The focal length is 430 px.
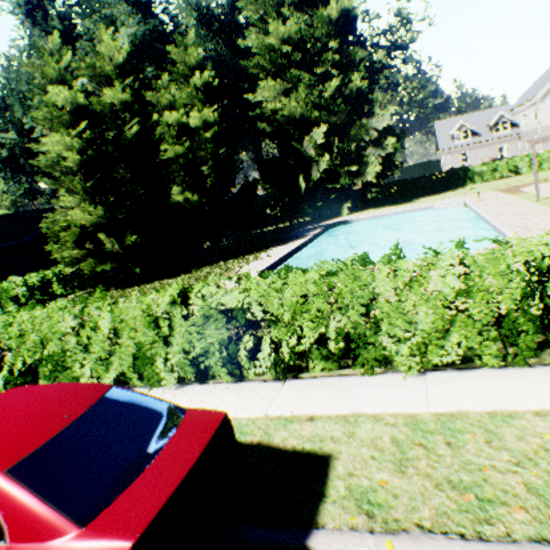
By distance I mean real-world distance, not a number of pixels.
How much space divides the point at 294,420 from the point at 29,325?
612 centimetres

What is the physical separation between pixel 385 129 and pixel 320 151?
6.89 m

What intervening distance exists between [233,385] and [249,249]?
20262 mm

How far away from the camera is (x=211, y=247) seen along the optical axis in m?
35.4

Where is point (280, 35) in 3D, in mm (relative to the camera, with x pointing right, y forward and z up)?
(486, 35138, 19893)

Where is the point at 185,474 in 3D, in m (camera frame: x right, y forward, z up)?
(-0.69, 3.35, -1.55)

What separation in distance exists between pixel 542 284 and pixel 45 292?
68.9ft

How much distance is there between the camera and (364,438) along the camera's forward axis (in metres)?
5.07

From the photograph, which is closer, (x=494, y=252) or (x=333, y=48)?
(x=494, y=252)

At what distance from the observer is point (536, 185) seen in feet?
71.4

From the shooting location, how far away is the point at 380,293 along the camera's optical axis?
6.31m

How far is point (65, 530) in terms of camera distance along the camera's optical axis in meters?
2.98

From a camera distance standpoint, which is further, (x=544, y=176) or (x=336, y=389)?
(x=544, y=176)

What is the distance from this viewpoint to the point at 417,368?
6.22 m

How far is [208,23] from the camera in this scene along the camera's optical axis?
54.2 metres

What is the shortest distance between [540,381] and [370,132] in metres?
34.6

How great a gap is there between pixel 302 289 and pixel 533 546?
4.20 m

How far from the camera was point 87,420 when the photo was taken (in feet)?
12.4

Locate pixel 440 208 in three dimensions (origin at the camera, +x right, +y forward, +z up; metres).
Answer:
(12.12, 30.91, 4.90)

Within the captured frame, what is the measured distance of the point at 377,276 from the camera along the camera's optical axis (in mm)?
6321

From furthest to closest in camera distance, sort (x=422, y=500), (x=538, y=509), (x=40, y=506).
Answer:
(x=422, y=500)
(x=538, y=509)
(x=40, y=506)

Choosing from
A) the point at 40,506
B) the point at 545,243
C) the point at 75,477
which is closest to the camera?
the point at 40,506

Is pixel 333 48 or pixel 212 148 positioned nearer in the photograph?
pixel 212 148
